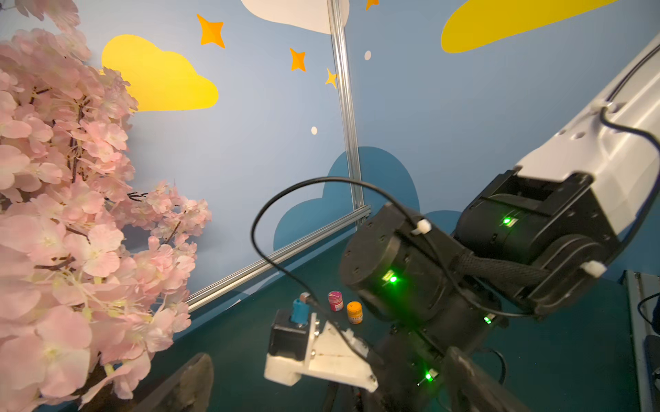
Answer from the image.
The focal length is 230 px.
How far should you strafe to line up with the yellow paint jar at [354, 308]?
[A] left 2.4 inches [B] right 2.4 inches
B
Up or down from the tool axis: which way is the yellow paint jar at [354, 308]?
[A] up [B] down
B
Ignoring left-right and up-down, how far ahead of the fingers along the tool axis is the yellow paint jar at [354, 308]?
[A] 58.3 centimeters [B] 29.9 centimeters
B
